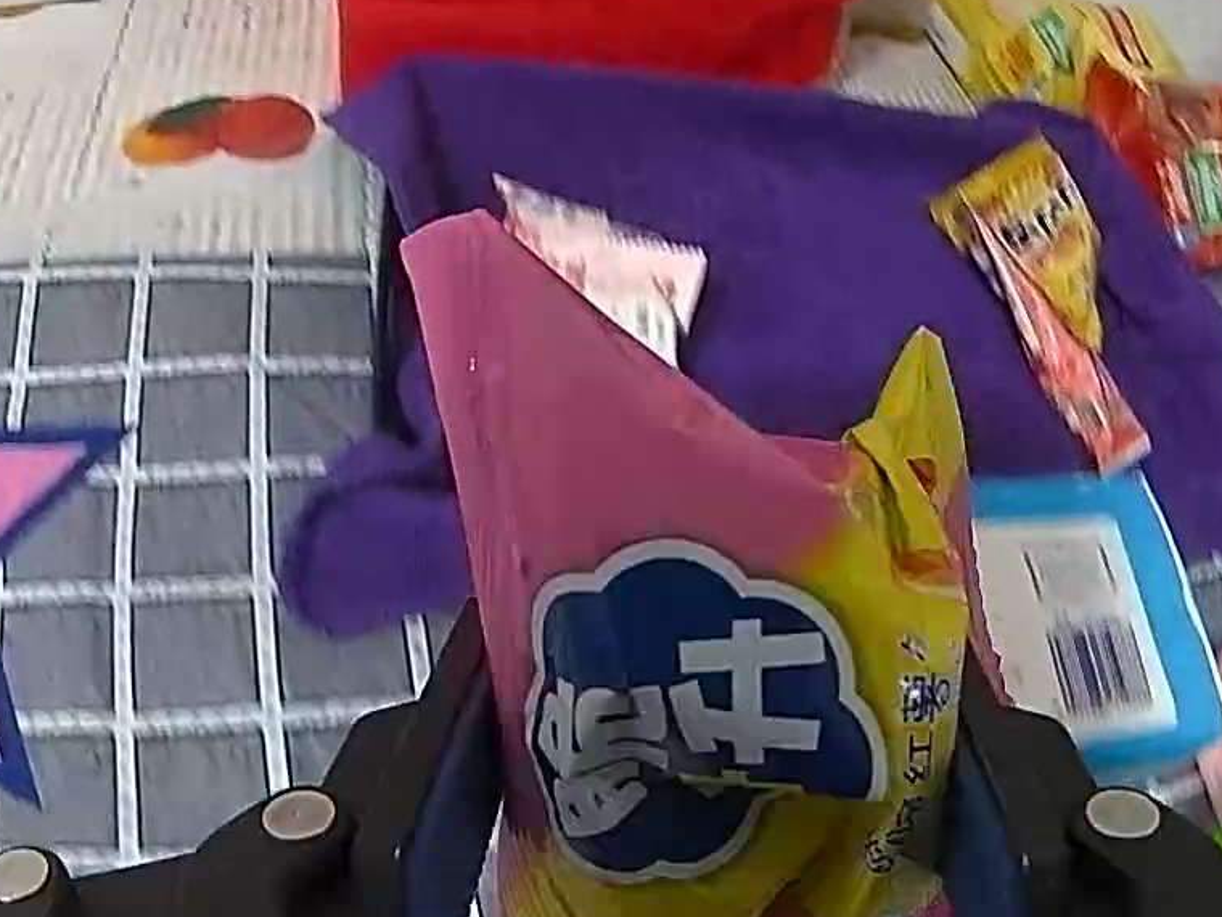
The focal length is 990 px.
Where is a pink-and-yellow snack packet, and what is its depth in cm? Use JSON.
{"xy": [727, 625], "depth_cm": 8.6}
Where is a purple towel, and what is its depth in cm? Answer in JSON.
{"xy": [799, 197], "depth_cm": 41.0}
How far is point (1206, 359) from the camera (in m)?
0.376
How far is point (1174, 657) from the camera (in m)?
0.246
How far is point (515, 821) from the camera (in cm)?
9.8
